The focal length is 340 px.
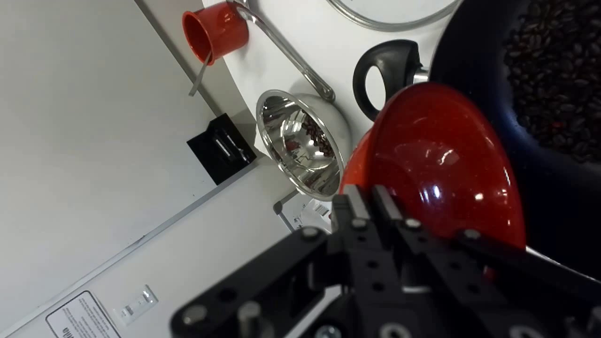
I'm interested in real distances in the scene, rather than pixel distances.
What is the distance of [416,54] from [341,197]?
0.605 ft

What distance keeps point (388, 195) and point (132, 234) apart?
122.7 cm

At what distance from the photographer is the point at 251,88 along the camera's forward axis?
71.0 cm

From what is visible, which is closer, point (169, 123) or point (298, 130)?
point (298, 130)

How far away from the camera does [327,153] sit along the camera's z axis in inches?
22.88

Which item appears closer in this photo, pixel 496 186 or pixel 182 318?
pixel 182 318

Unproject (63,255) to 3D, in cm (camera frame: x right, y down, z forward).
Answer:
(-76.3, 27.9, 111.3)

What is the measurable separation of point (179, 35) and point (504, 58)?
53.55 inches

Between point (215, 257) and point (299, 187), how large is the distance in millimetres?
799

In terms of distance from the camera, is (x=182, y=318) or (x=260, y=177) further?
(x=260, y=177)

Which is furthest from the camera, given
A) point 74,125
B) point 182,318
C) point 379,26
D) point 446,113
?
point 74,125

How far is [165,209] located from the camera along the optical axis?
1.245 metres

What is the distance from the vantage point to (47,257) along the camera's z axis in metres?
1.098

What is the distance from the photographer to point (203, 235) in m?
1.272

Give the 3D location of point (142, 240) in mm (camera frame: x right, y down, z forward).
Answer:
(-550, 250, 1200)

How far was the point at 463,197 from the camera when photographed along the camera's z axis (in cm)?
21.9

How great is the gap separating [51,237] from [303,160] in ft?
3.218

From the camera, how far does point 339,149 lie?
18.68 inches

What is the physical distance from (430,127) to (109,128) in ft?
4.181

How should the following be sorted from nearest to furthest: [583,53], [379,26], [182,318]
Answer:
[182,318], [583,53], [379,26]

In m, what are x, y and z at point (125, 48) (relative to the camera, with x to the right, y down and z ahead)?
(-0.661, -0.456, 1.305)

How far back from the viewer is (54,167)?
114.5cm

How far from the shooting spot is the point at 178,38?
1.400 metres
